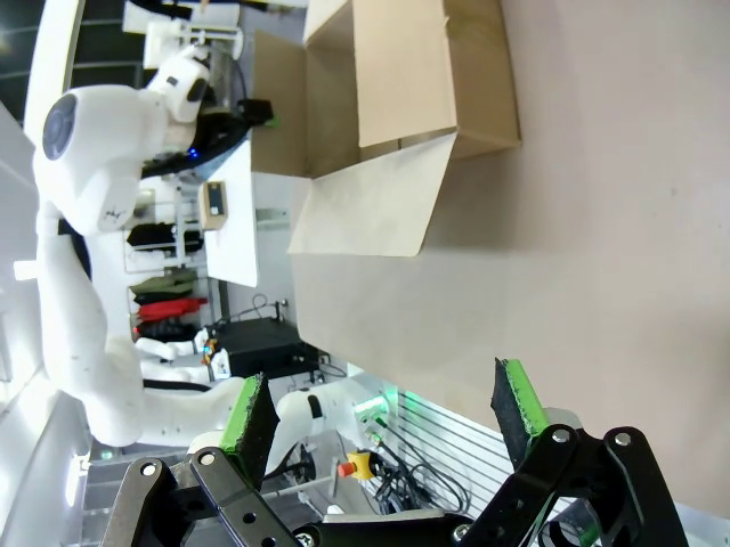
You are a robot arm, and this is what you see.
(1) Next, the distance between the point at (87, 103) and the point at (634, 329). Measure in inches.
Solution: The distance is about 22.8 in.
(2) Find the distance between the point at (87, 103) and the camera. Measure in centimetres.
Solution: Somewhere near 32.5 cm.
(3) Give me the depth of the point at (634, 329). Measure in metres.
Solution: 0.337 m.
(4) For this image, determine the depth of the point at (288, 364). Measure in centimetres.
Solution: Approximately 280.7 cm.
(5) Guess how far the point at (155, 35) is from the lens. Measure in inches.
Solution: 141.7 in, roughly.
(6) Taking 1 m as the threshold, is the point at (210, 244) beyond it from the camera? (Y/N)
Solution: Y.
